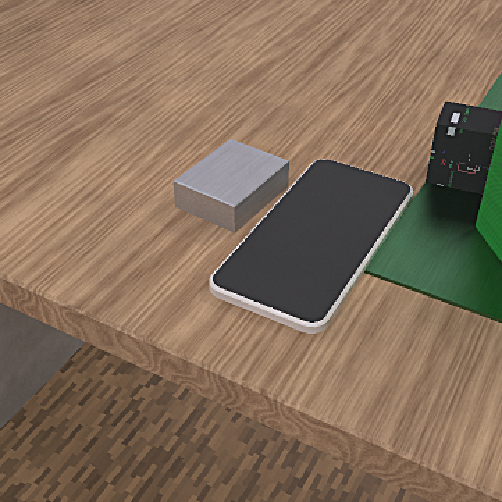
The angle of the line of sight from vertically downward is 50 deg.
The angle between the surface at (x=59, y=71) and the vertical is 90 deg.
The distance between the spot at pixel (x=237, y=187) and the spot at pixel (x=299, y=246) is 5.8 cm.
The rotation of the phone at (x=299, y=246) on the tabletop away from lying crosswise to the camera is 61 deg.
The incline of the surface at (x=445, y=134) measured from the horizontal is 90 deg.
